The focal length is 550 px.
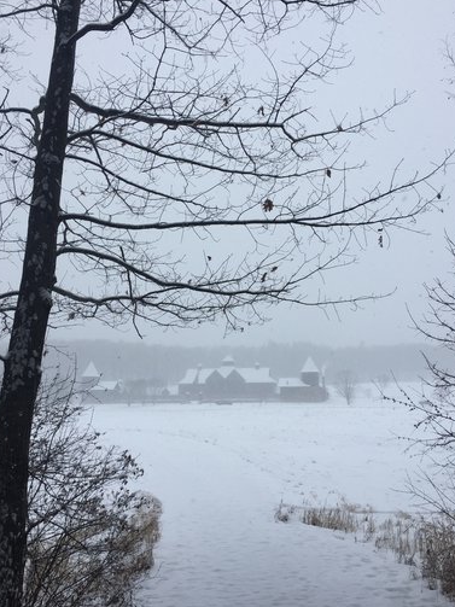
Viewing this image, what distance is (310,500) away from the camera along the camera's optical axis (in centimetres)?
1667

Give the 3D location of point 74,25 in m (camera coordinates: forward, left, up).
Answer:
(4.52, 1.25, 2.27)

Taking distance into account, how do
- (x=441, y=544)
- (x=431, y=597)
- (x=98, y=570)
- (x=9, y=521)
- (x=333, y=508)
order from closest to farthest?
(x=9, y=521) → (x=98, y=570) → (x=431, y=597) → (x=441, y=544) → (x=333, y=508)

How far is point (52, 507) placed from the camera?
16.9ft

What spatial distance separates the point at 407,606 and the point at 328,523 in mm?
5437

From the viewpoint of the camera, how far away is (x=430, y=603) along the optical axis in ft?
21.3

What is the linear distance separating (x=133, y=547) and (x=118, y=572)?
223 centimetres

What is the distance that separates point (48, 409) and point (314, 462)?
2109 centimetres

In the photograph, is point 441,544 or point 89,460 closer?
point 89,460

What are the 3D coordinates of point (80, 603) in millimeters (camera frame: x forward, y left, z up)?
(5015, 1312, -2680)

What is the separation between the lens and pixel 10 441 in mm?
3855

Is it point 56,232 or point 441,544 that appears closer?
point 56,232

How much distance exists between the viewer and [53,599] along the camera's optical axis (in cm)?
471

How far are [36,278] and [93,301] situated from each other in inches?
31.9

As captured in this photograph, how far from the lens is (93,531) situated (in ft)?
19.7

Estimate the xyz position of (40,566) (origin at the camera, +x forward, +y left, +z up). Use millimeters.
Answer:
(5293, 1758, -2474)

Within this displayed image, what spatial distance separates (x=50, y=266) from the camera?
4247 mm

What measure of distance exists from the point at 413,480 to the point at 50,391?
746 inches

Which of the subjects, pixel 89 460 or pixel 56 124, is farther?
pixel 89 460

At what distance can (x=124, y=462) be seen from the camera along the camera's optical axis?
20.5 ft

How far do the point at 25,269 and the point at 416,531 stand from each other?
9797mm

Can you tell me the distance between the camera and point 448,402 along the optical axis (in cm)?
726

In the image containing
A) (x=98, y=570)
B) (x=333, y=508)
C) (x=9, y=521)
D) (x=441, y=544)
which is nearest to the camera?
(x=9, y=521)
